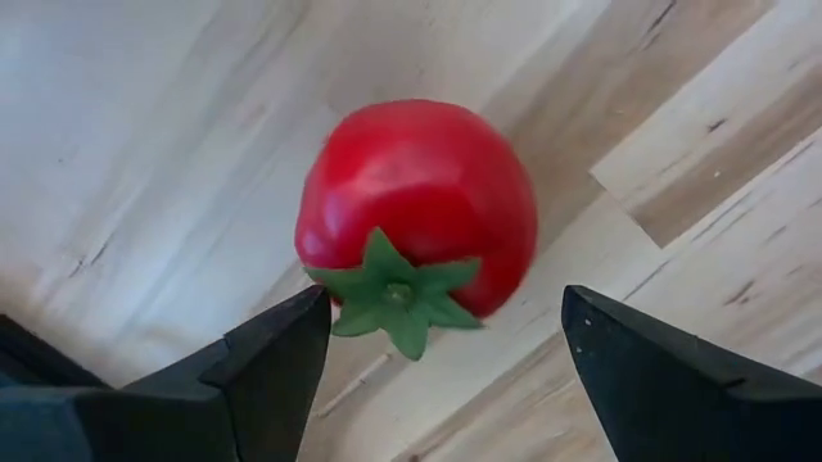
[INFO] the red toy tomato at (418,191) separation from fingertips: 0.032 m
